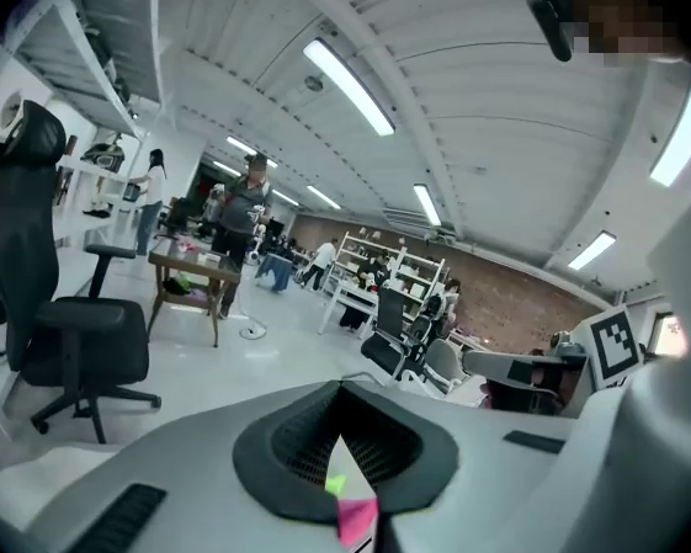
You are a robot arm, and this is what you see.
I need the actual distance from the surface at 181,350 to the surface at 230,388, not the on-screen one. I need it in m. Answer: Approximately 0.51 m.
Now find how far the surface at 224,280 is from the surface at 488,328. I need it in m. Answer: It's about 4.88 m.
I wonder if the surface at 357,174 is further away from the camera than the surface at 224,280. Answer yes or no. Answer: yes
